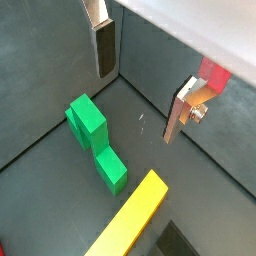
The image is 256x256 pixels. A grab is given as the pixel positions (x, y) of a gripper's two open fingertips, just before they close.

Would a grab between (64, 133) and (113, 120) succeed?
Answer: Yes

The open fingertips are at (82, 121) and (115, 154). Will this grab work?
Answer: No

